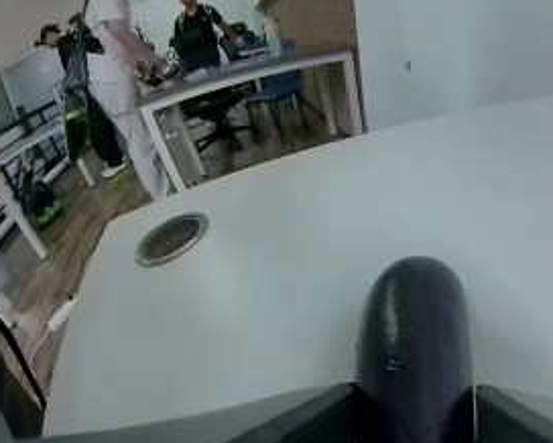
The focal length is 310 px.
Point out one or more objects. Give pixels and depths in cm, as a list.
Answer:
- eggplant (415, 393): 8.8 cm

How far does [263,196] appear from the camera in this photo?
0.293 m

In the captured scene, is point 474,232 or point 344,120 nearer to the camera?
point 474,232

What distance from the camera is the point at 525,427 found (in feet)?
0.172

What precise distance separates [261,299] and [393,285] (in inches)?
3.68

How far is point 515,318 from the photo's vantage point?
0.112 metres

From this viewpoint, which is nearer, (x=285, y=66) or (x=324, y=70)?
(x=285, y=66)

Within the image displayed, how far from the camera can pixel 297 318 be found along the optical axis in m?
0.167

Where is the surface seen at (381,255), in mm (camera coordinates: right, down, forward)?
(63, 21, 183)

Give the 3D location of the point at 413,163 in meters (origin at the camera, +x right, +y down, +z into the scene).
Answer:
(0.125, -0.057, 0.266)

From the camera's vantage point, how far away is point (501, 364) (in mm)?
100

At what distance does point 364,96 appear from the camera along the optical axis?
1.224 m

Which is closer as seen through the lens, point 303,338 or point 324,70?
point 303,338

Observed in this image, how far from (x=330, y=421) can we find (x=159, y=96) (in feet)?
6.431

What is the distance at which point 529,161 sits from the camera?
214 mm

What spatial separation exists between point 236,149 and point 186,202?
9.455 feet

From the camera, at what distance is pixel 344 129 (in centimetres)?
255.4

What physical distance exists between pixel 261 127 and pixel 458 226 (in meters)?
3.536
